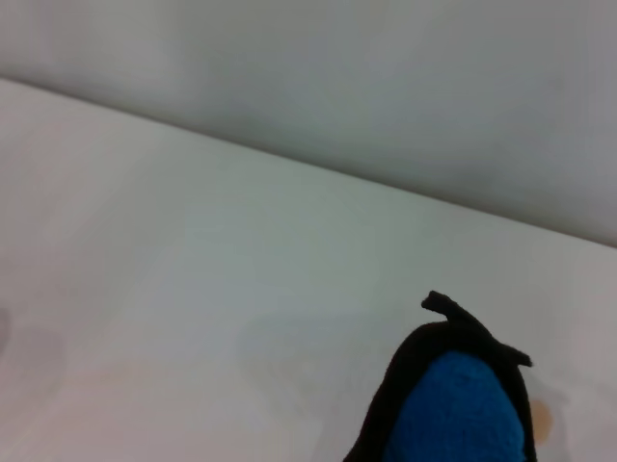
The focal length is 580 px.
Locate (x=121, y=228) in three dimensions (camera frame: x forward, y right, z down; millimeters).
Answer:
(402, -132, -3)

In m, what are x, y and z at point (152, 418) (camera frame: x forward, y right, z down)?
(0.301, -0.083, 0.095)

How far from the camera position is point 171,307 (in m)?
0.346

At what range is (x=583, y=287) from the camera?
0.967 feet

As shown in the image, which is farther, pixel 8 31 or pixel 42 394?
pixel 8 31

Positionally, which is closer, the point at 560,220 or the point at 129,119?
the point at 560,220

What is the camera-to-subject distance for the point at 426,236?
338 mm

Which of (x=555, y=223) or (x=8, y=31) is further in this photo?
(x=8, y=31)

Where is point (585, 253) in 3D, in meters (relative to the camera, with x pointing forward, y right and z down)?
(0.308, 0.141, 0.011)

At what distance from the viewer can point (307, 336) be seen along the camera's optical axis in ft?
1.024

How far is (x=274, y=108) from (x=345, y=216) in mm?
100

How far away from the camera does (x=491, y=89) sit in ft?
0.973

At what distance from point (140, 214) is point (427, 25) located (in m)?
0.233

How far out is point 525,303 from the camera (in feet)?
0.971

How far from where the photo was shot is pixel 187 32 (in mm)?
377

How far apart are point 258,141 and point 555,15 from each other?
0.251 m

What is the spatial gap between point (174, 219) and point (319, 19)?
167 millimetres

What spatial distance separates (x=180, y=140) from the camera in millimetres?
454

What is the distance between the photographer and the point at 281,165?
408mm

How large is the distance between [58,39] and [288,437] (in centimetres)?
37.0

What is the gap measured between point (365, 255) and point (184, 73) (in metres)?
0.198
